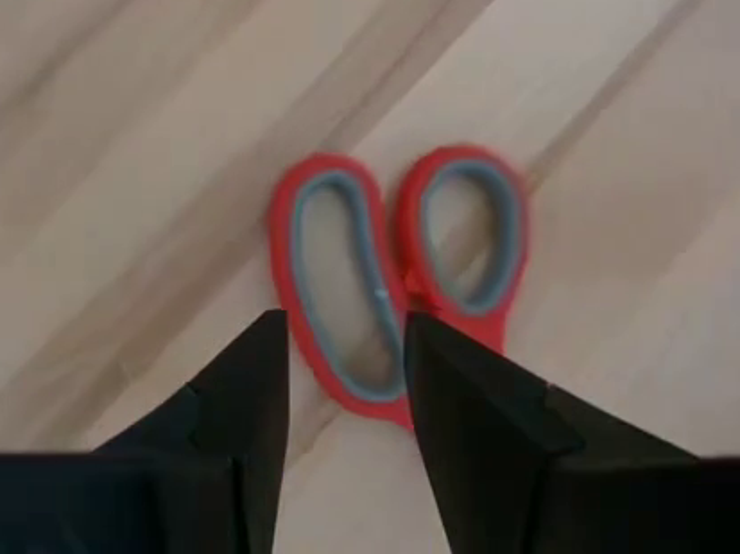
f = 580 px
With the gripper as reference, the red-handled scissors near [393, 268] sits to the right.
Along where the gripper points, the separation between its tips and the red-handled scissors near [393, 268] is 5 cm.
